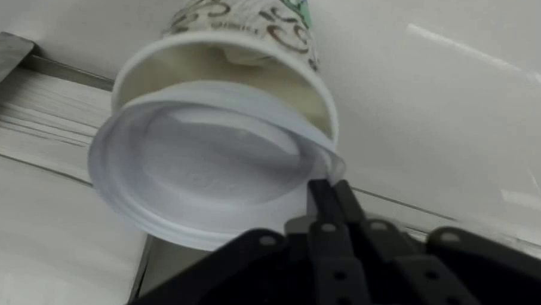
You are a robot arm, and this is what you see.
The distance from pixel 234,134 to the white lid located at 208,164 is 2.1 centimeters.
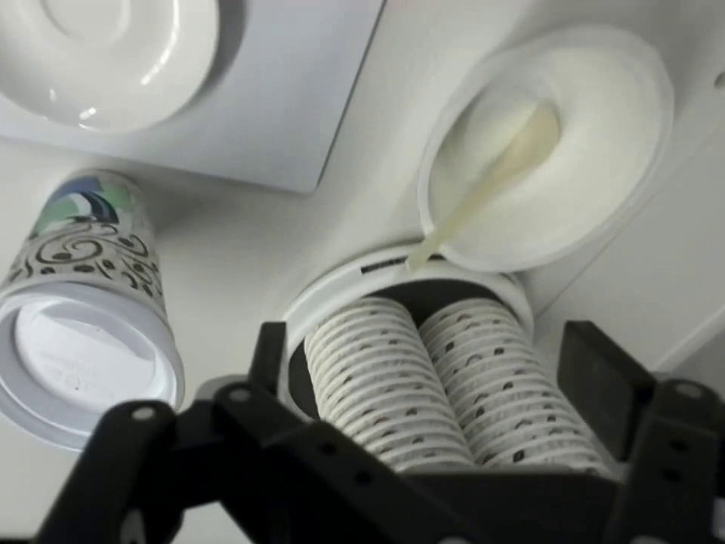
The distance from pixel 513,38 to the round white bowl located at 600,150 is 9.5 centimeters.
